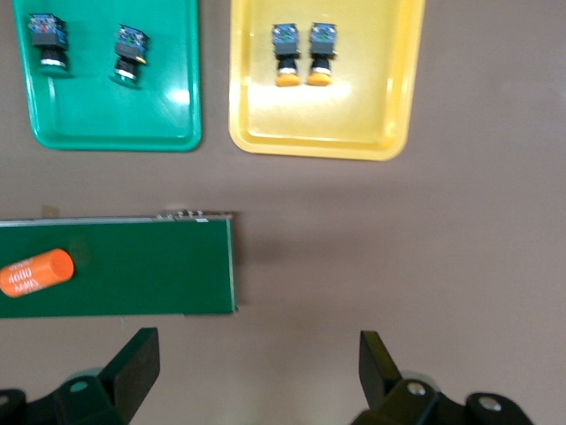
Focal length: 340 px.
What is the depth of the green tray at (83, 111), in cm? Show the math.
Actual span: about 25.3 cm
Edge pixels: (24, 75), (199, 75)
Span in the image = 199 - 24 = 175 px
Distance from the camera = focal length * actual span / span in the image = 340 * 25.3 / 175 = 49.2 cm
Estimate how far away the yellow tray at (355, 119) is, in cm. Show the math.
Actual span: about 27.2 cm
Edge pixels: (230, 76), (413, 80)
Span in the image = sqrt((413 - 230)^2 + (80 - 76)^2) = 183 px
Distance from the camera = focal length * actual span / span in the image = 340 * 27.2 / 183 = 50.5 cm
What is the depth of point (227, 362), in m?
0.625
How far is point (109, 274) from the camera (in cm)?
51.2
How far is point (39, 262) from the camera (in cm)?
48.8
